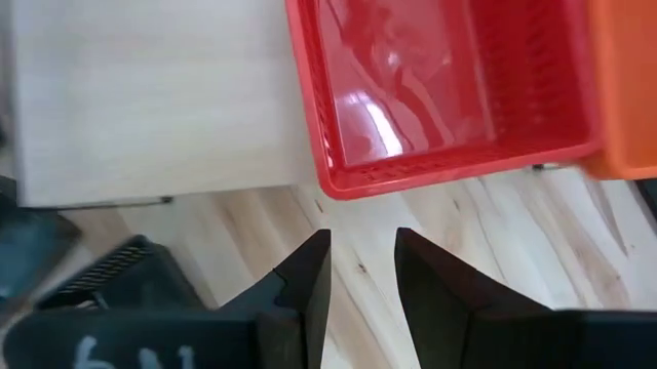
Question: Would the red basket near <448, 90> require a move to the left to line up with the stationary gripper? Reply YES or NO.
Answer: YES

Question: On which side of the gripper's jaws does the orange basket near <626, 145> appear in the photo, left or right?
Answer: right

